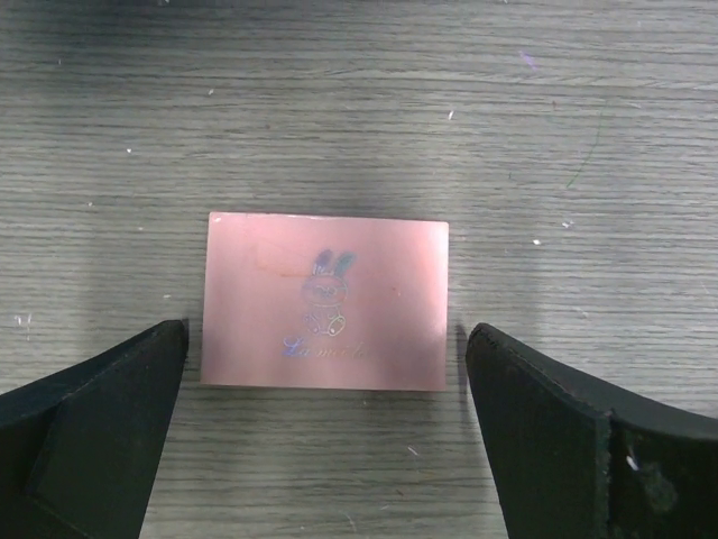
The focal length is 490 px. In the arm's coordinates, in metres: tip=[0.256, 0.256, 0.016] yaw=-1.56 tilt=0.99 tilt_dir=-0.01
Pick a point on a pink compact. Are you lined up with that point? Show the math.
Pink compact: pixel (325, 308)
Spot straight below the gripper: (321, 334)
Gap right in the image ≈ 0.002 m
Gap up in the image ≈ 0.008 m
Image right, in the arm's axes = (cos(yaw), sin(yaw)) = (cos(-1.56), sin(-1.56)) = (0.011, -1.000)
Image up, in the arm's axes = (-sin(yaw), cos(yaw)) = (1.000, 0.011)
Move = gap right * image right + gap up * image up = 0.002 * (0.011, -1.000) + 0.008 * (1.000, 0.011) = (0.008, -0.002) m
New position = tip + move = (0.256, 0.256) + (0.008, -0.002) = (0.264, 0.254) m
Length of the move = sqrt(0.008^2 + (-0.002)^2) = 0.008 m
Lined up (within 0.02 m)? 0.008 < 0.02, so yes
